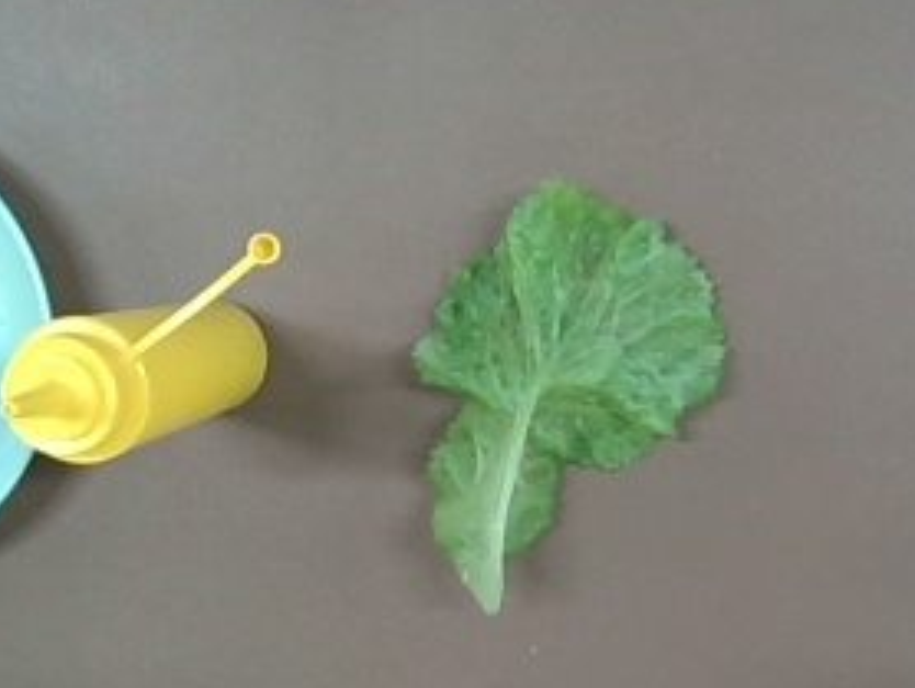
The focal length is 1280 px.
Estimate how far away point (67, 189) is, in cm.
53.7
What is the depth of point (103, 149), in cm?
53.4
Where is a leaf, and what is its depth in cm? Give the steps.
Position in the image: (577, 340)
Edges: (434, 482), (674, 242)
Size in pixels = √((674 - 434)² + (482 - 242)²) = 339 px
Actual size ≈ 14.1 cm
Depth = focal length × actual size / size in pixels = 1280 × 14.1 / 339 = 53.2 cm
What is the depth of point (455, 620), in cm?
55.9
